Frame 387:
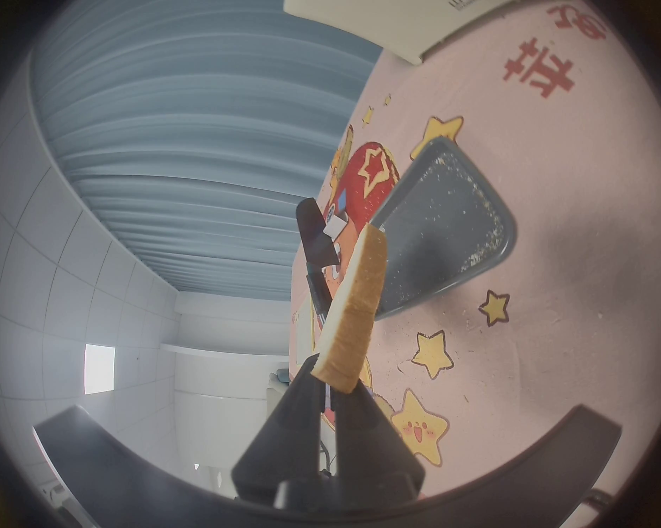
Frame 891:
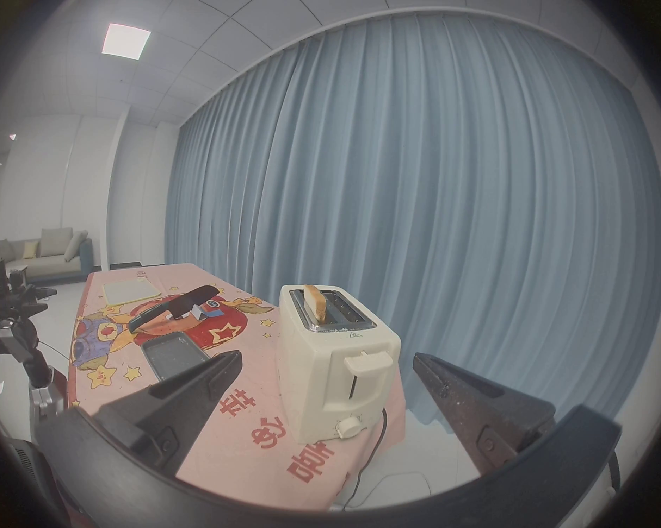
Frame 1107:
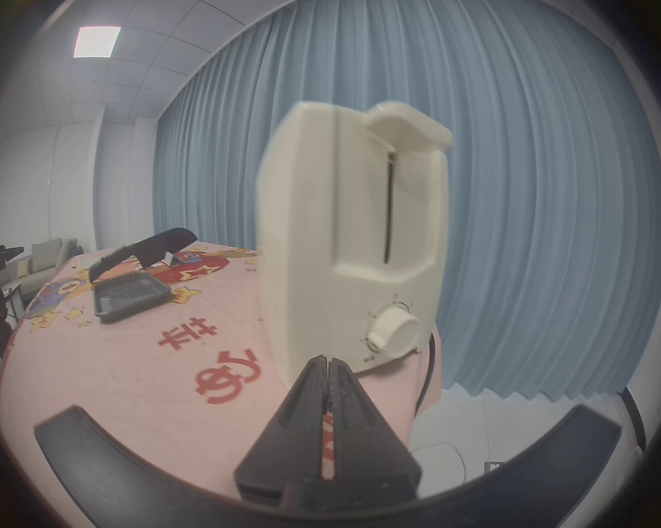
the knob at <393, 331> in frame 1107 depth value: 8.9cm
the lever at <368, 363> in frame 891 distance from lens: 16.2cm
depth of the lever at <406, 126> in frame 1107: 6.6cm
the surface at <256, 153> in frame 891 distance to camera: 126.0cm
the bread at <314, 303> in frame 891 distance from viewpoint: 22.8cm
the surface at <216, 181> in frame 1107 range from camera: 130.3cm
